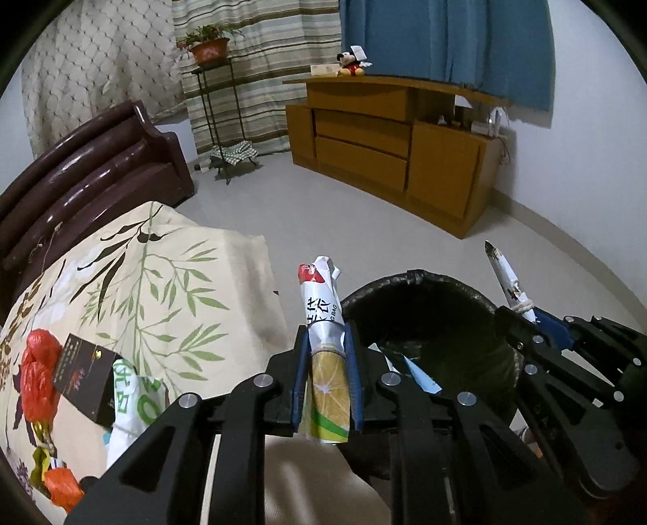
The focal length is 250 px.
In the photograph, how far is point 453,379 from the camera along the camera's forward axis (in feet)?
0.888

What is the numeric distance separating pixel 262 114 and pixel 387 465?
7.330ft

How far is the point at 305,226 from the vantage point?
1.241 meters

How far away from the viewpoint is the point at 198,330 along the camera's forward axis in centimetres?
14.9

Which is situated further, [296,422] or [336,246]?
[336,246]

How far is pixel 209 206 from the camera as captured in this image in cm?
150.2

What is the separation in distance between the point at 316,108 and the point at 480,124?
92.0 cm

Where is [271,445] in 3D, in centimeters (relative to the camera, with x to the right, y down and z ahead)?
(-2.8, 8.9, 10.1)

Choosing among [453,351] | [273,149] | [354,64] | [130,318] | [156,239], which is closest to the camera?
[130,318]

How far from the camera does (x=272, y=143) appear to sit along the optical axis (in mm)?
1944

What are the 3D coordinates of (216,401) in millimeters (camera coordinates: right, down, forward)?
(-37, 44, 69)

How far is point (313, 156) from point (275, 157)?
23.01 inches

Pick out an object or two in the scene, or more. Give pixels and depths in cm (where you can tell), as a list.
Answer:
- orange scrap (62,486)
- dark box (84,373)
- rolled snack bag (323,322): 10.8 cm
- red plastic bag (37,375)
- leaf-pattern cloth (161,283): 18.6 cm

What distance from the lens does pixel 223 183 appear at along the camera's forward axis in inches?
67.97

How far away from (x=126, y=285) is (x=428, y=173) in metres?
1.159

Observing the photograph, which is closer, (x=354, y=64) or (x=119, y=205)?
(x=354, y=64)

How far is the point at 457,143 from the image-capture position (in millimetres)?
809

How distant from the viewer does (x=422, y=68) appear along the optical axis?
3.434 feet
